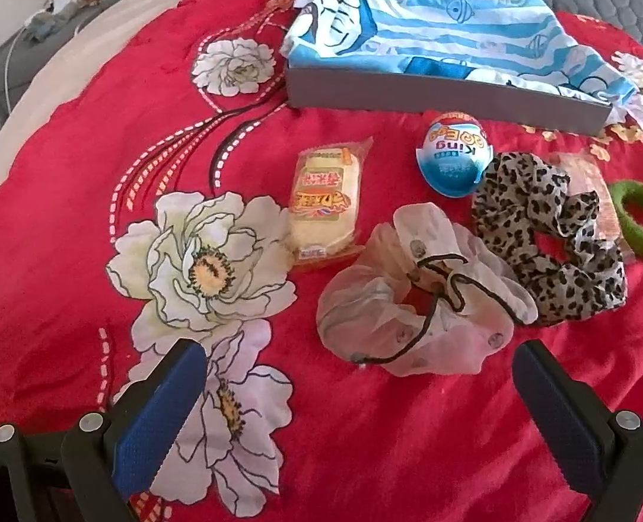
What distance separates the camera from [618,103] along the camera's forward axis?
0.753 feet

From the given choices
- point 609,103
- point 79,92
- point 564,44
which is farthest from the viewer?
point 79,92

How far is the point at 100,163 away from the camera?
0.24m

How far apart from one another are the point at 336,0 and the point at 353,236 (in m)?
0.34

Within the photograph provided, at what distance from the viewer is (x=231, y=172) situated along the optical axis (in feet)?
0.83

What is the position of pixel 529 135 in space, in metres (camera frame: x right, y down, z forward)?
(0.174, -0.105, 0.260)

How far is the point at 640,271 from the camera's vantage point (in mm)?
180

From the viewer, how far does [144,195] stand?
0.23 meters

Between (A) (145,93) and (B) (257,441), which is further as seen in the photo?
(A) (145,93)

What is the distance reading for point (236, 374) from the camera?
16.4 cm

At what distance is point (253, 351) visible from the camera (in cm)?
17.2

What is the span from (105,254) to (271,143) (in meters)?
0.15

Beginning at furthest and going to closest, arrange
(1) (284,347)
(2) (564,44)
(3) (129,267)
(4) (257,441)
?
1. (2) (564,44)
2. (3) (129,267)
3. (1) (284,347)
4. (4) (257,441)

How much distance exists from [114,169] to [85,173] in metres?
0.03

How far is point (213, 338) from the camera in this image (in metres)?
0.18

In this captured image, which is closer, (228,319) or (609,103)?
(228,319)

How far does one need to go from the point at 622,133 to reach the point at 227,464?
0.42 metres

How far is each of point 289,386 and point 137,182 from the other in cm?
16.9

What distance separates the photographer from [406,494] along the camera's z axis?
0.14 metres

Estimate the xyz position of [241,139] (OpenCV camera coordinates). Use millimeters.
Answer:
(-64, -93, 270)

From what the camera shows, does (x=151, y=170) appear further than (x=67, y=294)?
Yes

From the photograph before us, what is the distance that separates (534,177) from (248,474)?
209 mm

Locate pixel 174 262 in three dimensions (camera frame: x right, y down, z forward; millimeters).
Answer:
(-89, 2, 210)
